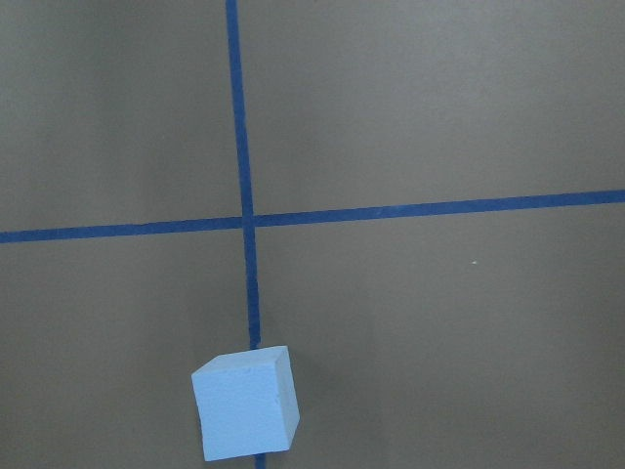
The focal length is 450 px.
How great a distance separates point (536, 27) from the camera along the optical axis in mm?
363

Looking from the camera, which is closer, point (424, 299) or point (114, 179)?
point (424, 299)

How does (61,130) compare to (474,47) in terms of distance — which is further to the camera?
(61,130)

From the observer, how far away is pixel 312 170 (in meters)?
0.374

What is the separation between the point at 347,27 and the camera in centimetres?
37.9

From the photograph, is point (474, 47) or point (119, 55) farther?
point (119, 55)

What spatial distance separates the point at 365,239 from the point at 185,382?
190mm

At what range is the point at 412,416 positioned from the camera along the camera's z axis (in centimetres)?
35.4

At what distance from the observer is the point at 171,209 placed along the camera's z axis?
38.4cm

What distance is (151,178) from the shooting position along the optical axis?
1.270 feet

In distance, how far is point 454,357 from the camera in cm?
35.4

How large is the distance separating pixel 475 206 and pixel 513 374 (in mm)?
133

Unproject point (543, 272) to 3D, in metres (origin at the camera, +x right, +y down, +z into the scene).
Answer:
(0.180, 0.030, 0.351)

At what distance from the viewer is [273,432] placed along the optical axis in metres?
0.293

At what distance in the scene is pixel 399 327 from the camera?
359mm

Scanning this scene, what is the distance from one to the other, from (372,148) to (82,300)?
10.93 inches

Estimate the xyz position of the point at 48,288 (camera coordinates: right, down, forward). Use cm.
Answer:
(-22.8, 4.7, 39.1)

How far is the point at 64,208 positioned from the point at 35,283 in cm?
7.0

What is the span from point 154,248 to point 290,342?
139mm

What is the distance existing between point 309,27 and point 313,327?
0.823 feet

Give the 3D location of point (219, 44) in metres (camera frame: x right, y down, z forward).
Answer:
(-0.079, -0.163, 0.389)
